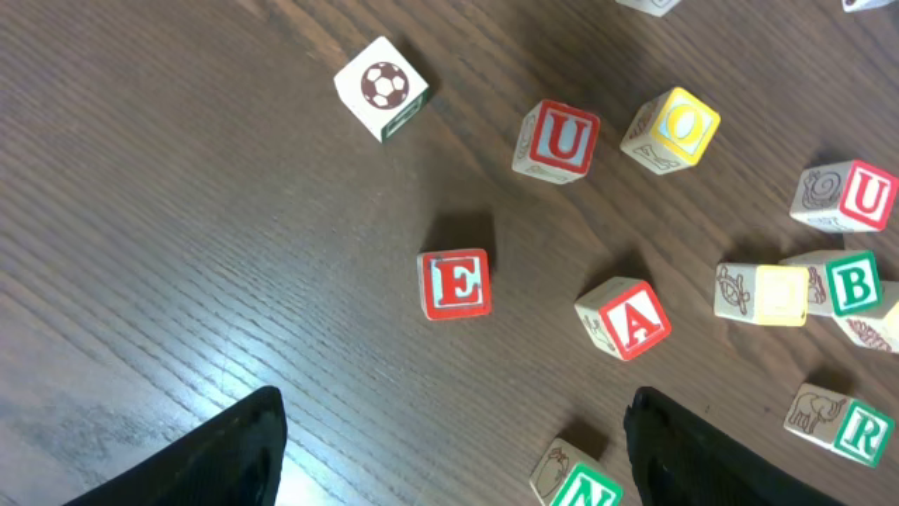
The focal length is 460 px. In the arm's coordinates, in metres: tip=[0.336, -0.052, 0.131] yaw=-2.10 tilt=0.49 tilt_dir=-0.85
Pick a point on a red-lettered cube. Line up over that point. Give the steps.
Red-lettered cube: pixel (454, 271)
Going straight down, the gripper lands at: (404, 320)
Gap right in the image ≈ 0.021 m
Gap up in the image ≈ 0.026 m
Image right, in the arm's axes = (cos(yaw), sin(yaw)) = (cos(-2.10), sin(-2.10)) = (-0.505, -0.863)
Image up, in the arm's axes = (-sin(yaw), cos(yaw)) = (0.863, -0.505)
Move = gap right × image right + gap up × image up = 0.021 × (-0.505, -0.863) + 0.026 × (0.863, -0.505) = (0.012, -0.031) m
Target = tip + move = (0.336, -0.052) + (0.012, -0.031) = (0.348, -0.083) m
Length of the move = √(0.012² + (-0.031)²) = 0.033 m
Lined up before moving (within 0.02 m)? 0.033 ≥ 0.02, so no
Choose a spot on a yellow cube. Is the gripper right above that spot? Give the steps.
Yellow cube: pixel (672, 128)
Going straight down, the gripper lands at: (404, 320)
Gap right in the image ≈ 0.126 m
Gap up in the image ≈ 0.097 m
Image right, in the arm's axes = (cos(yaw), sin(yaw)) = (cos(-2.10), sin(-2.10)) = (-0.505, -0.863)
Image up, in the arm's axes = (-sin(yaw), cos(yaw)) = (0.863, -0.505)
Move = gap right × image right + gap up × image up = 0.126 × (-0.505, -0.863) + 0.097 × (0.863, -0.505) = (0.020, -0.158) m
Target = tip + move = (0.336, -0.052) + (0.020, -0.158) = (0.356, -0.210) m
Length of the move = √(0.020² + (-0.158)²) = 0.159 m
Lined up (within 0.02 m)? 0.159 ≥ 0.02, so no
